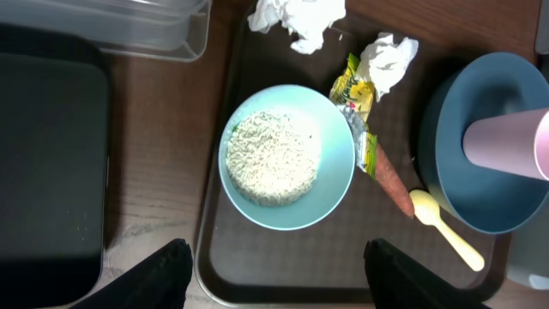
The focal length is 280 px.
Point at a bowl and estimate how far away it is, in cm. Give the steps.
Position in the image: (292, 99)
Opposite edges: (286, 85), (286, 229)
Span in pixels = 229 − 85 = 144 px
Actual span ≈ 12.0 cm
Depth = focal length × actual span / span in pixels = 280 × 12.0 / 144 = 23.3 cm
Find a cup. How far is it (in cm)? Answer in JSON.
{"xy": [506, 140], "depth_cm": 28.8}
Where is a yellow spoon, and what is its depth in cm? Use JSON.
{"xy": [425, 205], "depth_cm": 32.0}
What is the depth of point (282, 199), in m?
0.263
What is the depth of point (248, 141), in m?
0.251
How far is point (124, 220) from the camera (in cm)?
23.7
